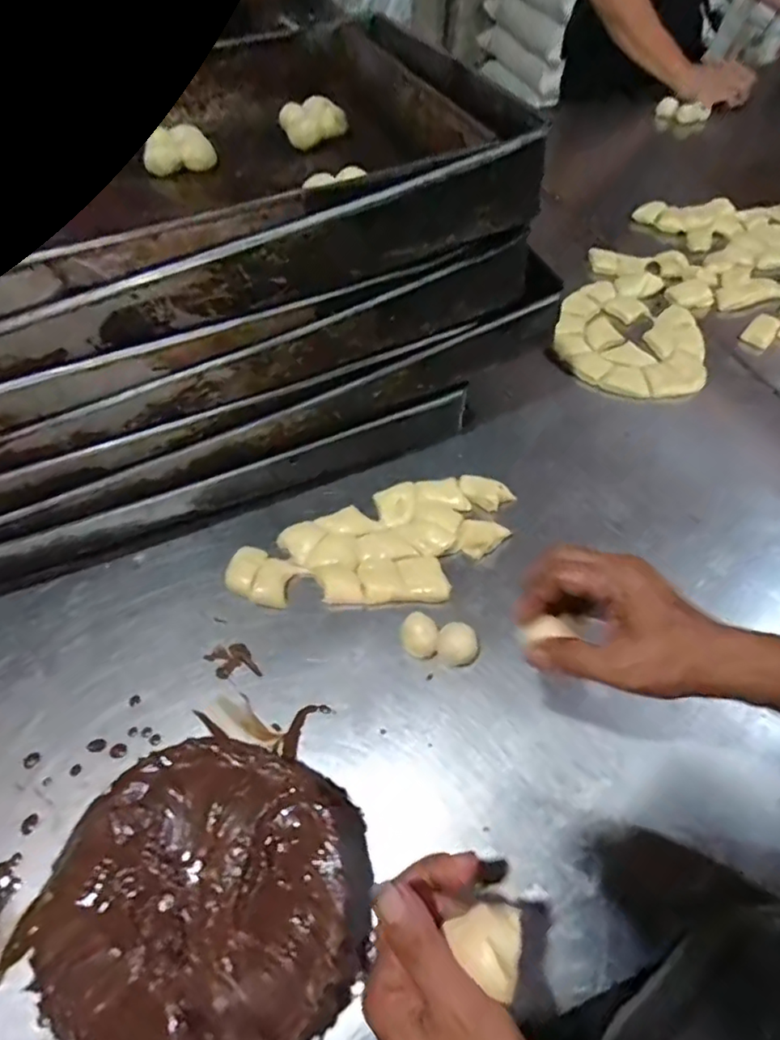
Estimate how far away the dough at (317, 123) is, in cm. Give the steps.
Edge pixels: (284, 133), (341, 108)
Actual size: about 6.3 cm
Size in the image = sqrt((341 - 284)^2 + (133 - 108)^2) = 62 px
Focal length: about 580 px
Distance = focal length * actual size / size in the image = 580 * 6.3 / 62 = 58.9 cm
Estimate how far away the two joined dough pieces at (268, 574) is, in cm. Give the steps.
Edge pixels: (226, 567), (287, 597)
Actual size: about 6.4 cm
Size in the image = sqrt((287 - 226)^2 + (597 - 567)^2) = 68 px
Distance = focal length * actual size / size in the image = 580 * 6.4 / 68 = 54.6 cm
